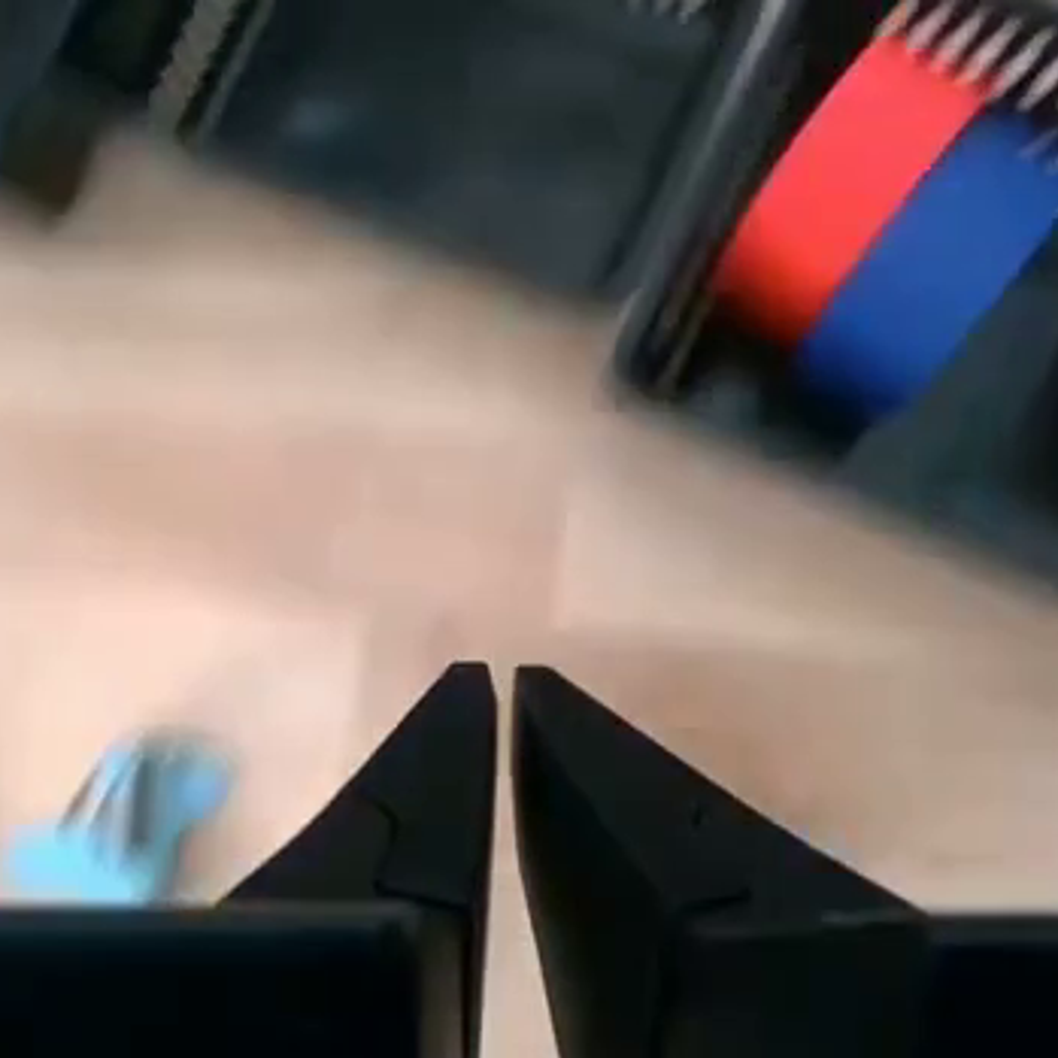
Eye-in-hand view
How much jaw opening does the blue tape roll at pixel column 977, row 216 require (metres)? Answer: 0.027m
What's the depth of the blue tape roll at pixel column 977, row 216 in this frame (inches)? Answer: 7.6in
